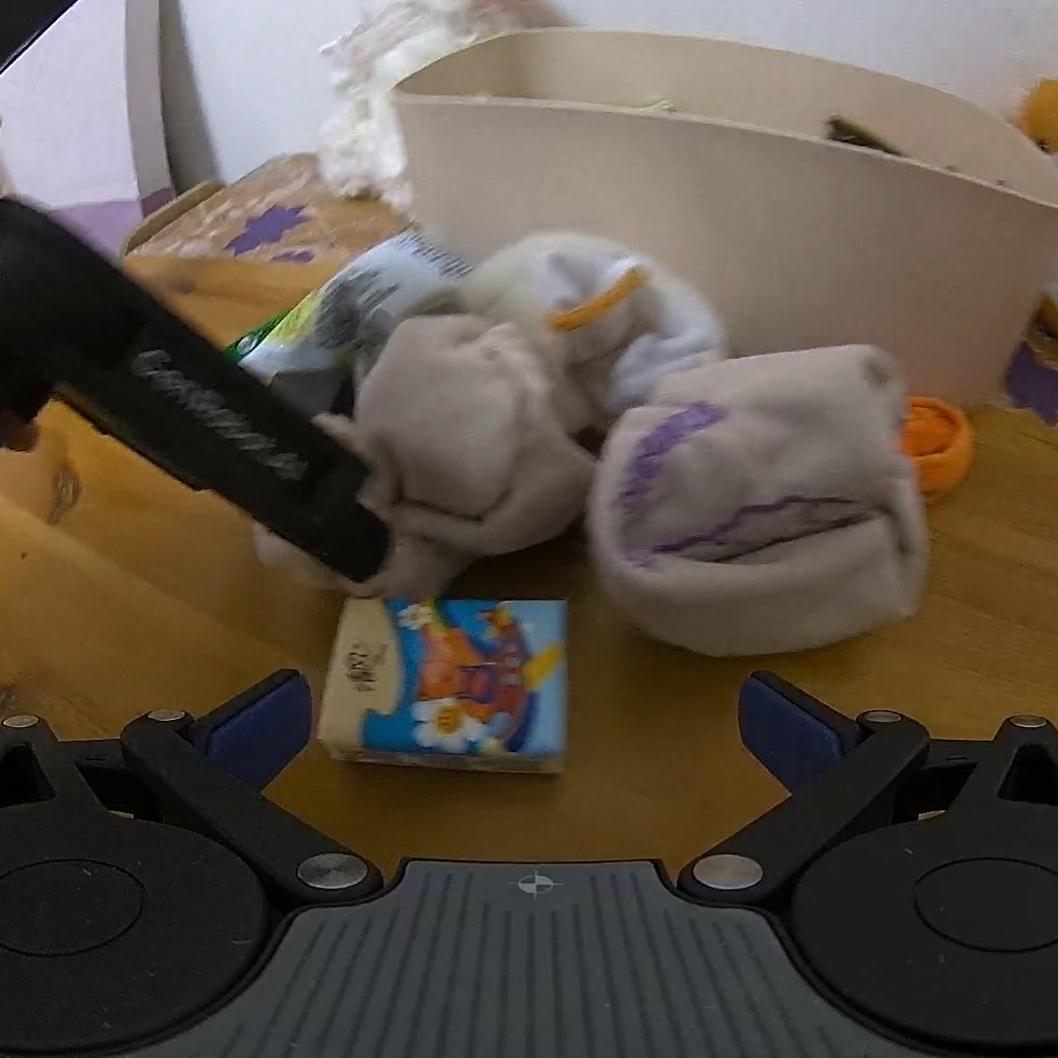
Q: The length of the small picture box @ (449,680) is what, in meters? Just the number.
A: 0.066
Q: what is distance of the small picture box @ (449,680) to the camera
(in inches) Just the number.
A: 6.8
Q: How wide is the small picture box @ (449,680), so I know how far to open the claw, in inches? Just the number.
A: 1.8
